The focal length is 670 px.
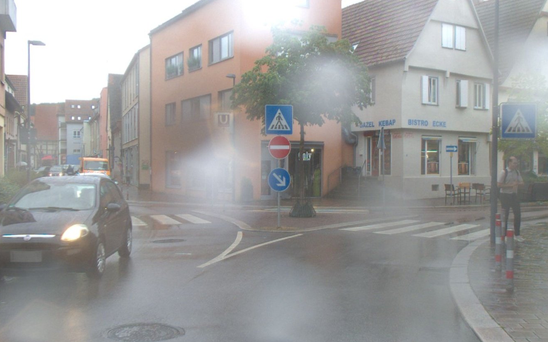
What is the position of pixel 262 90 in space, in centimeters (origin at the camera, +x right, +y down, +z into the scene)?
(-38, -245, 2138)

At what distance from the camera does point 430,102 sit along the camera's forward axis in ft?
112

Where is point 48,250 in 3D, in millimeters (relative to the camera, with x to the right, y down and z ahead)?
(-3172, 1071, 9424)

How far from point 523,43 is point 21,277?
1412 inches

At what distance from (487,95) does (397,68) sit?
6.84 m

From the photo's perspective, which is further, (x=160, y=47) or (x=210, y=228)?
(x=160, y=47)

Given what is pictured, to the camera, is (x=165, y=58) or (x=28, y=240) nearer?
(x=28, y=240)

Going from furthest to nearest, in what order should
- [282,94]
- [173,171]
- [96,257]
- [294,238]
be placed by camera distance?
[173,171]
[282,94]
[294,238]
[96,257]

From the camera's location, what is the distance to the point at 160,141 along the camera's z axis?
146ft

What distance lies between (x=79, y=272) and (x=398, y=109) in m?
25.6

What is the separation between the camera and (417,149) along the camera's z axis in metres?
33.9

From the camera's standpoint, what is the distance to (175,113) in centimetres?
4275

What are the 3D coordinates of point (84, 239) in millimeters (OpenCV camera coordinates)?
(-2752, 956, 9725)

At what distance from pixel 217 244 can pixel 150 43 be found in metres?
33.7

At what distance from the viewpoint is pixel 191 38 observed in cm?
3935

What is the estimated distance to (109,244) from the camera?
33.9 feet

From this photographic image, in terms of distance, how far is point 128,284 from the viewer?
9.36 metres

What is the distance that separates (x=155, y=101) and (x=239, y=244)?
32678 mm

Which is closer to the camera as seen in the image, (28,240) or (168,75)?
(28,240)

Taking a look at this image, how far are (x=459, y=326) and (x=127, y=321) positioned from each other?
31.0 meters

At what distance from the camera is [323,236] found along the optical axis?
16.5m

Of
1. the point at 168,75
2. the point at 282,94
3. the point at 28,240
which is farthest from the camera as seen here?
the point at 168,75

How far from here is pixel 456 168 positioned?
3572cm
